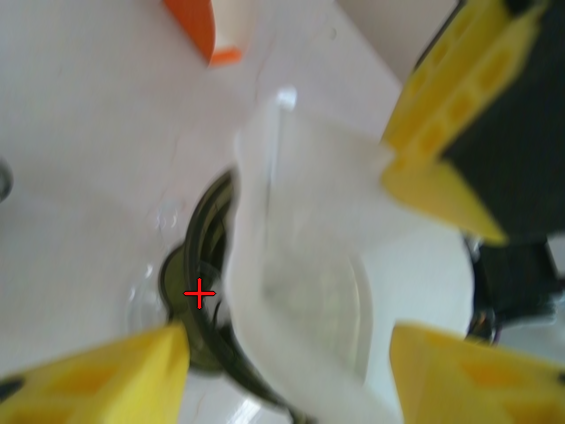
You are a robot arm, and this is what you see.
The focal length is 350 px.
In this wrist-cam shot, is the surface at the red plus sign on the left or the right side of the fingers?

left

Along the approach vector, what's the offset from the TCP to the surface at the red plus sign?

around 25 mm

